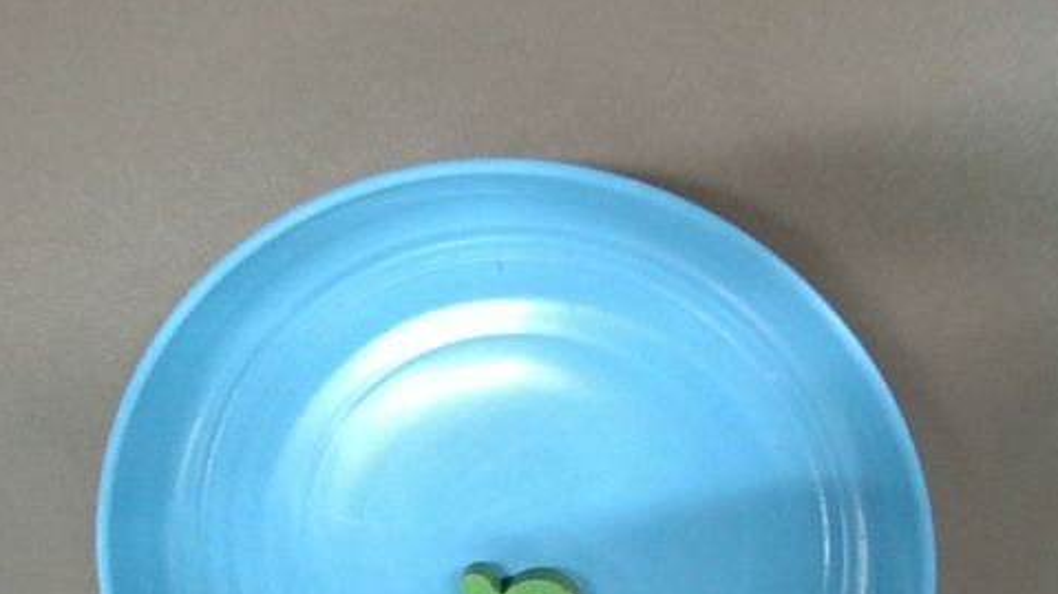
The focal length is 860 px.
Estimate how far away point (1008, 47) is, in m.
0.196
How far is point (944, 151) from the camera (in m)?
0.202
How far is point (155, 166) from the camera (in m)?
0.210
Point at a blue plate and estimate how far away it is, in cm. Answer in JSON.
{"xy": [517, 363], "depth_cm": 21.2}
